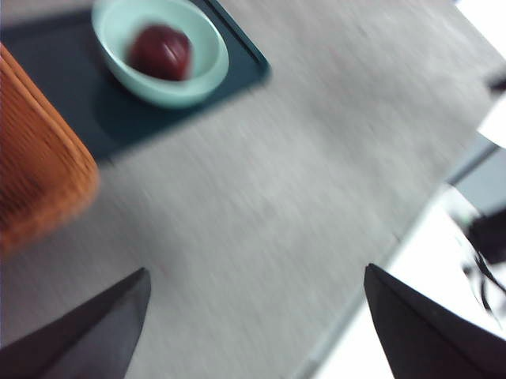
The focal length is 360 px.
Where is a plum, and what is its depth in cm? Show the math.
Location: (160, 53)
Opposite edges: (134, 40), (190, 65)
Size in the image = sqrt((190 - 134)**2 + (65 - 40)**2) = 61 px
Physical size ~ 5.9 cm
Depth = focal length * physical size / size in the image = 360 * 5.9 / 61 = 34.8 cm
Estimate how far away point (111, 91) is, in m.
0.365
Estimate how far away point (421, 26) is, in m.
0.691
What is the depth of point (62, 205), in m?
0.247
